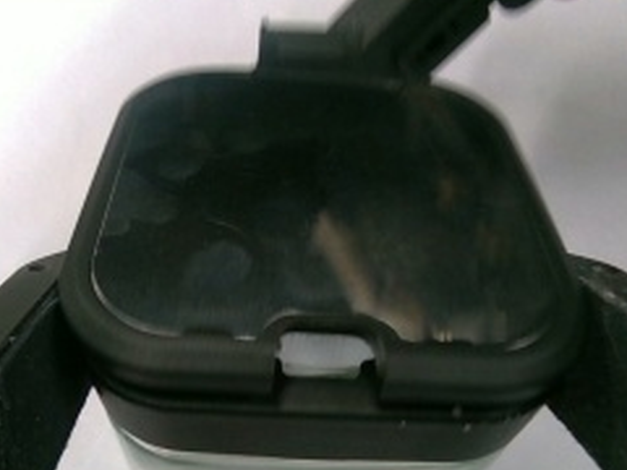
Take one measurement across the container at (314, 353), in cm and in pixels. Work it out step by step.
True size ~ 7.1 cm
Opposite edges: (66, 315), (581, 315)
Size in the image = 581 - 66 = 515 px
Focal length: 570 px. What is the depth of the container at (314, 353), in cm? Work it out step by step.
Depth = focal length * true size / size in the image = 570 * 7.1 / 515 = 7.9 cm
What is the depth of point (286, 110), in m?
0.099
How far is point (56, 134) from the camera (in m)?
0.220
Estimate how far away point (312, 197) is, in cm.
8.8
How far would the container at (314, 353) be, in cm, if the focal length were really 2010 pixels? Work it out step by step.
Depth = focal length * true size / size in the image = 2010 * 7.1 / 515 = 27.7 cm
